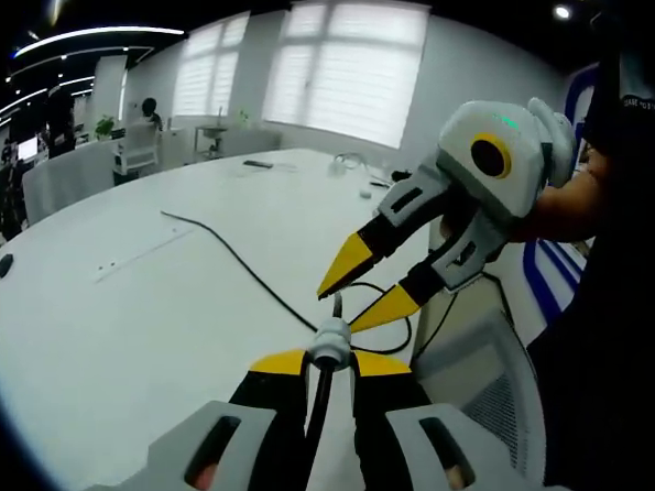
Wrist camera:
**Question:** Please tell me the depth of the surface at 139,325 as seen from the camera. Measure in cm. Leave out the unit.
**Answer:** 27.2

**Question:** Is the gland near 331,338 or the surface at 283,244 the nearer one?
**Answer:** gland near 331,338

**Question:** For my depth test, please say which of the surface at 367,88 and the surface at 329,139 is the farther object.
**Answer:** surface at 329,139

**Question:** How far is the surface at 427,230 from me, looking through this camera (cm)? Leave out the unit.
**Answer:** 85.9

